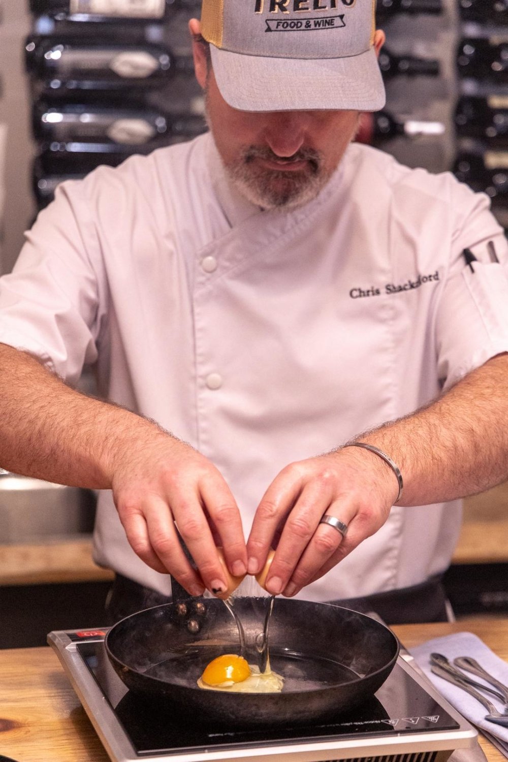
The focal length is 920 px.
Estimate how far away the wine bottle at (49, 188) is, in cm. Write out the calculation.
Endpoints: (32, 173), (86, 173)
Physical size ~ 13.7 cm
Apparent size = 86 - 32 = 54 px
Distance = focal length * physical size / apparent size = 920 * 13.7 / 54 = 233.4 cm
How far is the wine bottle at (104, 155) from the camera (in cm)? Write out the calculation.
Endpoints: (41, 146), (190, 139)
Physical size ~ 37.6 cm
Apparent size = sqrt((190 - 41)**2 + (146 - 139)**2) = 149 px
Distance = focal length * physical size / apparent size = 920 * 37.6 / 149 = 232.2 cm
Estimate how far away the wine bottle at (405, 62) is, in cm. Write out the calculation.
Endpoints: (379, 59), (439, 73)
Physical size ~ 16.7 cm
Apparent size = sqrt((439 - 379)**2 + (73 - 59)**2) = 62 px
Distance = focal length * physical size / apparent size = 920 * 16.7 / 62 = 247.8 cm
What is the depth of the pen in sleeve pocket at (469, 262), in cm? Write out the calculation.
Endpoints: (465, 248), (473, 272)
Physical size ~ 4.7 cm
Apparent size = sqrt((473 - 465)**2 + (272 - 248)**2) = 25 px
Distance = focal length * physical size / apparent size = 920 * 4.7 / 25 = 173.0 cm
